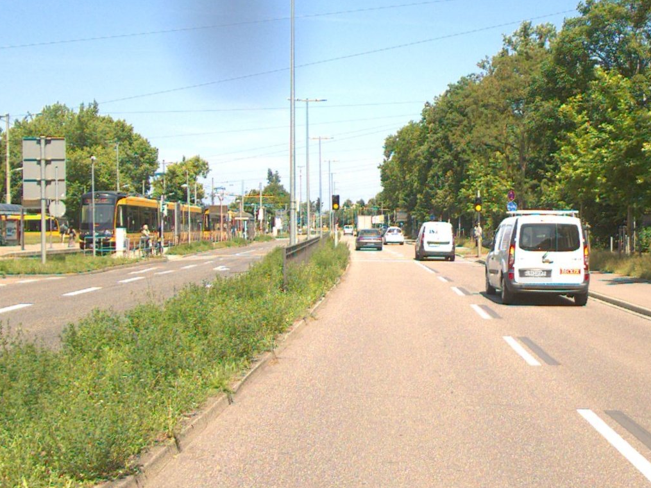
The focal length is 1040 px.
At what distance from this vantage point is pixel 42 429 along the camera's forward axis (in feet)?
21.0

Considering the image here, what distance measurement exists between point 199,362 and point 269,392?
703 mm

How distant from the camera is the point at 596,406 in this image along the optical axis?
899 cm

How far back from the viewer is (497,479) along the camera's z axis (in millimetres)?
6421

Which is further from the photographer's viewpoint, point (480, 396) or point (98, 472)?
point (480, 396)

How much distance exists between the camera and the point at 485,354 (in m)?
12.6

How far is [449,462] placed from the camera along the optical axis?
6.93 m

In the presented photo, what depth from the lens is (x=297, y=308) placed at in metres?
16.5

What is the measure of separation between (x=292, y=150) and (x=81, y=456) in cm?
2592

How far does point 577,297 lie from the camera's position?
66.8 ft

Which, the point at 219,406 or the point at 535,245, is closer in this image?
the point at 219,406

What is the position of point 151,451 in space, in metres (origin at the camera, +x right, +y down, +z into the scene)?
(-1.10, 1.26, 6.72)

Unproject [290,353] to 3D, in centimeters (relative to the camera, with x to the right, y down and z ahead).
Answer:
(-41, 126, 1267)

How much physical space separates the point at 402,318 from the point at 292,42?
1598 cm

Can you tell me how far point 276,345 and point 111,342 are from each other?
187 cm

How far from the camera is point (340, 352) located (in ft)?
41.9

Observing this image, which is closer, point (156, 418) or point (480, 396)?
point (156, 418)

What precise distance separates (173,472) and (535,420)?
3.16 metres

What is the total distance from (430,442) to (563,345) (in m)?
6.70

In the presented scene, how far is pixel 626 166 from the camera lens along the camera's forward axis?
3288 centimetres

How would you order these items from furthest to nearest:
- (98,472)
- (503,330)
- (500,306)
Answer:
(500,306)
(503,330)
(98,472)

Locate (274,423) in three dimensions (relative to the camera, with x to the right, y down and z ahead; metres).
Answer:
(-0.39, 1.34, 8.19)

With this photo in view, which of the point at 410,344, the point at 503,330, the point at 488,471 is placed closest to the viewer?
the point at 488,471
